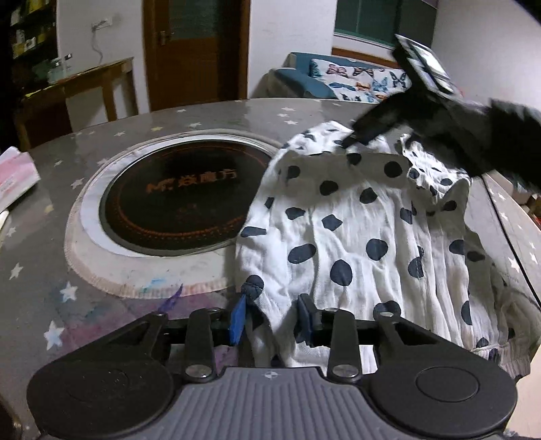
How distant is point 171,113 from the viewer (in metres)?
0.46

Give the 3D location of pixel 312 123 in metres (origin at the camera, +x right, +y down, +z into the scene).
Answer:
(0.077, -0.219, 0.441)

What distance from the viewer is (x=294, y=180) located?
26.4 centimetres

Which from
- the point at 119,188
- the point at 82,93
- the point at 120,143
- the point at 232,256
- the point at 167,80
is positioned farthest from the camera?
the point at 167,80

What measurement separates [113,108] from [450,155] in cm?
156.6

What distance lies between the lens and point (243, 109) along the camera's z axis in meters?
0.48

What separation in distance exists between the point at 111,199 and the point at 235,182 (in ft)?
0.51

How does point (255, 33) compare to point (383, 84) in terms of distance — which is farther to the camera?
point (383, 84)

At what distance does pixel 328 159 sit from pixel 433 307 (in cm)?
18.7

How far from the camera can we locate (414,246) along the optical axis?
191 millimetres

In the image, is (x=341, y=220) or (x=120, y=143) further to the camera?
(x=120, y=143)

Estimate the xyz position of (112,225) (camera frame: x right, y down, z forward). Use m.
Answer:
(-0.170, -0.013, 0.228)

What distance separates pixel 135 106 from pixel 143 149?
197.7 centimetres

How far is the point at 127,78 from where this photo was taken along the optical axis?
1525mm

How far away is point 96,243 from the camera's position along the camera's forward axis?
0.682 feet

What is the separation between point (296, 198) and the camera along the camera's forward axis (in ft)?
0.82

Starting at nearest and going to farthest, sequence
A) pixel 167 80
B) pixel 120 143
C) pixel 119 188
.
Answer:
pixel 119 188, pixel 120 143, pixel 167 80

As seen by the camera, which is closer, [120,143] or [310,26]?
[120,143]

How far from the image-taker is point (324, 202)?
0.24 meters

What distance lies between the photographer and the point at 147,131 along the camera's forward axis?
39.7 centimetres

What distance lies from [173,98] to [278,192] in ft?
7.60

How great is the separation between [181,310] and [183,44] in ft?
7.93

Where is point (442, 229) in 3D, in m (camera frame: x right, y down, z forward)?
(0.166, -0.008, 0.205)
